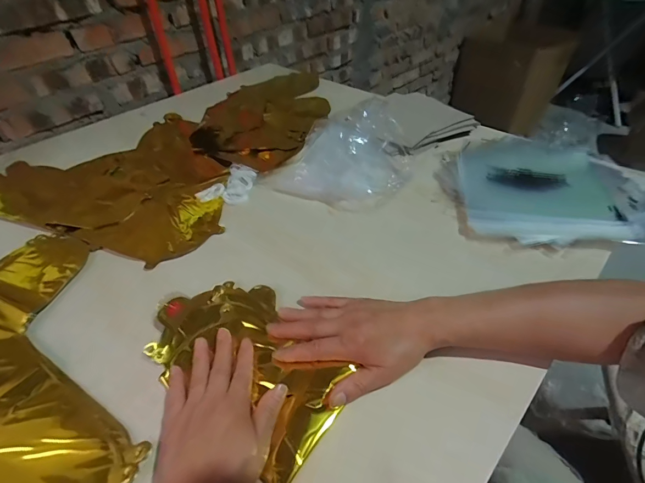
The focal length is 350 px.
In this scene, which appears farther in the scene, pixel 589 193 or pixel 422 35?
pixel 422 35

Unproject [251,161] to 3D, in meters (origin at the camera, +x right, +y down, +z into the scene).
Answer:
(-0.136, -0.153, 0.660)

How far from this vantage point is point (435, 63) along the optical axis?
6.244ft

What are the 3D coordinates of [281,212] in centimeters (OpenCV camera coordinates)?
(-6.5, -4.7, 55.0)

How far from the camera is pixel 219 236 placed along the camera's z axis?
519mm

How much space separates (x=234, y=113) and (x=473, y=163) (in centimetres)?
65.2

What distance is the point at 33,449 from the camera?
0.309 metres

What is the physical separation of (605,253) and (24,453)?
66.7cm

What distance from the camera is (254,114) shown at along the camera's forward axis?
0.950m

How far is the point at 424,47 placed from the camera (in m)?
1.813

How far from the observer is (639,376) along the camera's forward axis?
30.7 centimetres

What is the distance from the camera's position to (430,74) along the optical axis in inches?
75.82

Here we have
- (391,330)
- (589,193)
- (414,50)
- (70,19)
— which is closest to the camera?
(391,330)

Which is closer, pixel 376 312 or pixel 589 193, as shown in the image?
pixel 376 312

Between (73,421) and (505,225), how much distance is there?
54.8 centimetres

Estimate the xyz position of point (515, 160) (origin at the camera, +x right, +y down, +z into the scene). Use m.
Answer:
(0.325, -0.137, 0.585)

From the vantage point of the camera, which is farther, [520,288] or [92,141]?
[92,141]

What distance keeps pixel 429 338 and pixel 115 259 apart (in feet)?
1.412

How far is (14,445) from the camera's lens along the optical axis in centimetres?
31.2

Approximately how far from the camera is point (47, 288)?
1.472ft

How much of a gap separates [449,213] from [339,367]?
0.981 feet

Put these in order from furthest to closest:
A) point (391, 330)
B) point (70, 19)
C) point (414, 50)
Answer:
point (414, 50) > point (70, 19) > point (391, 330)

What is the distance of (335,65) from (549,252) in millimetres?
1179
